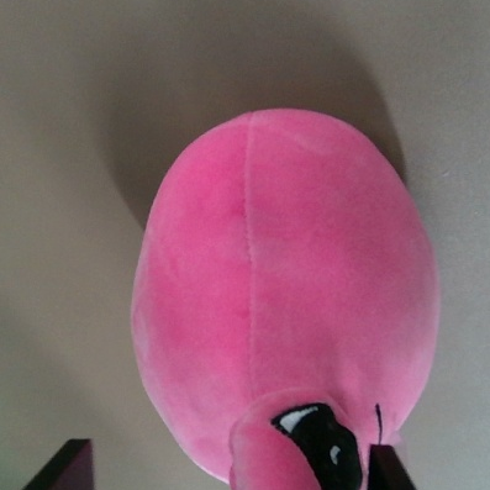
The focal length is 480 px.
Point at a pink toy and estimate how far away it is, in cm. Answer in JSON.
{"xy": [285, 290], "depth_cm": 15.6}
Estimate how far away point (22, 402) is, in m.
0.452
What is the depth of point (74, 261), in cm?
31.5
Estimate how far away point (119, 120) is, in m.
0.243
